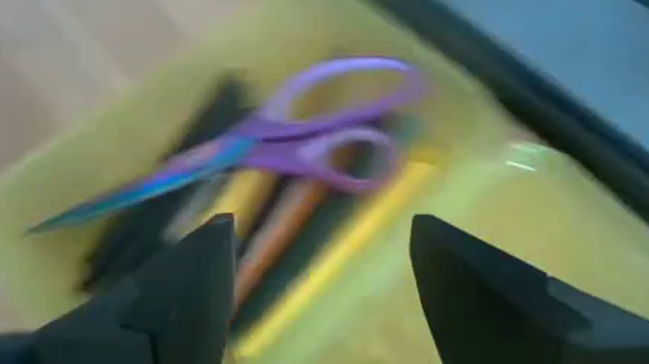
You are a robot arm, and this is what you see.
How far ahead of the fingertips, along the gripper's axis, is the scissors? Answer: 13.9 cm in the pointing direction.
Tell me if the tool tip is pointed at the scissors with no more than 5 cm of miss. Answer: yep
